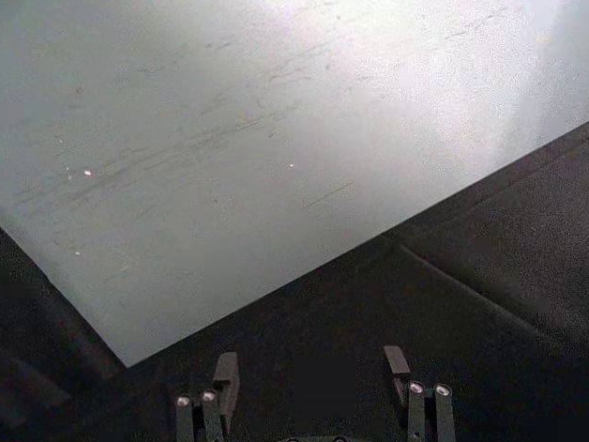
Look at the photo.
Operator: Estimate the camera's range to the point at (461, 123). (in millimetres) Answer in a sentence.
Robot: The camera is separated from the point at (461, 123) by 803 mm.
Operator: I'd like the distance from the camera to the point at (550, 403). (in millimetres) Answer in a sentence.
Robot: Measured from the camera, the point at (550, 403) is 253 mm away.
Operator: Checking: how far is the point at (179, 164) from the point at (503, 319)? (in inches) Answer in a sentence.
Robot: The 3D distance between the point at (179, 164) and the point at (503, 319) comes to 21.1 in.
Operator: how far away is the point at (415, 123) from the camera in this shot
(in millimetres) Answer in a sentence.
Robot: The estimated depth of the point at (415, 123) from the camera is 765 mm.
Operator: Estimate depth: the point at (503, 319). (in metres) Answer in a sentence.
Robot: Seen from the camera, the point at (503, 319) lies at a depth of 0.303 m.
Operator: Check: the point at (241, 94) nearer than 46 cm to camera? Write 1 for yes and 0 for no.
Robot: 0
